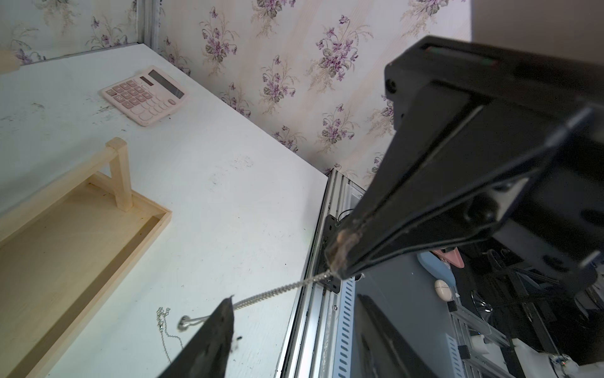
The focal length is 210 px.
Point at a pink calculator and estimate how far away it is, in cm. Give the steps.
Pixel: (149, 96)
Endpoints: (120, 109), (177, 82)
Size in pixels = √((177 − 120)² + (109 − 82)²) = 63 px
Real size ≈ 14.9 cm
Distance = focal length × real size ÷ size in pixels = 210 × 14.9 ÷ 63 = 49.7 cm
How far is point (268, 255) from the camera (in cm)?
46.7
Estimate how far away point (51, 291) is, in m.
0.279
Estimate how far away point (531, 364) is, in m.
0.660
